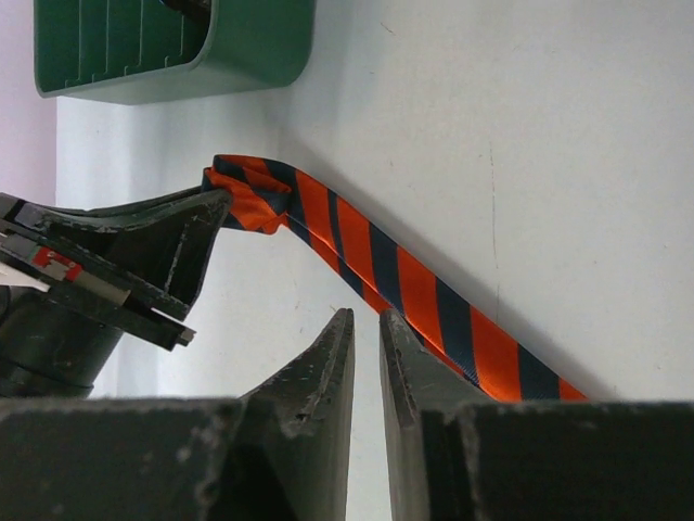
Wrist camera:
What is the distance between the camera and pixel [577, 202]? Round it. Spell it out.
Twenty-two centimetres
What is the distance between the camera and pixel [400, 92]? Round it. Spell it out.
Twenty-eight centimetres
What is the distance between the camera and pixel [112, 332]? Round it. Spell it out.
Twenty-four centimetres
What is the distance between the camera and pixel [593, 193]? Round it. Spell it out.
Twenty-one centimetres
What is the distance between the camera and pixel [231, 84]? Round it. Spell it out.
Thirty-four centimetres
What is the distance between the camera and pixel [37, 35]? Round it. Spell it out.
Forty-five centimetres
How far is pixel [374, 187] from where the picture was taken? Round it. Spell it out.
Thirty centimetres
